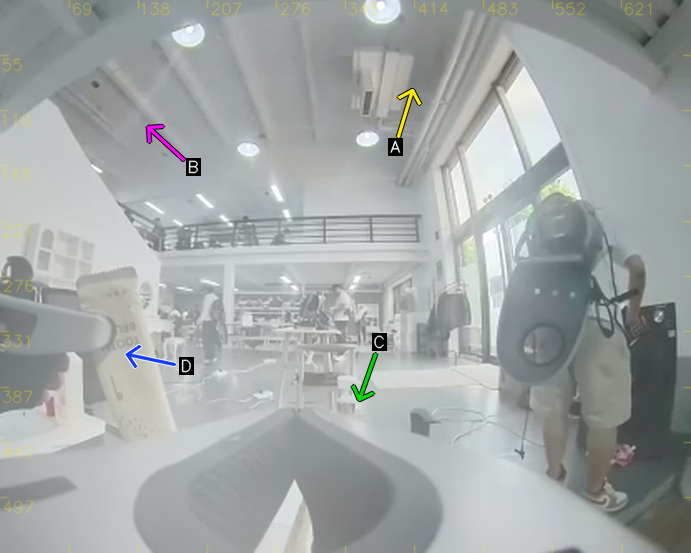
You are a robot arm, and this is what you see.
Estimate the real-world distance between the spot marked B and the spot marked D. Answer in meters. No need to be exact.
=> Going straight from the spot marked B to the spot marked D covers 7.2 meters.
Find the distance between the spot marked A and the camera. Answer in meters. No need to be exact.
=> The estimated depth of the spot marked A from the camera is 4.1 meters.
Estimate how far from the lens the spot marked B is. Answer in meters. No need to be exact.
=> From the lens, the spot marked B is about 4.4 meters away.
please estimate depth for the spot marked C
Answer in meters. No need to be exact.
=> Judging by eye, the spot marked C is 2.4 meters from the camera.
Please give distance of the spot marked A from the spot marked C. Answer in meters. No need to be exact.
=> In the real scene, the spot marked A and the spot marked C are separated by 5.1 meters, point to point.
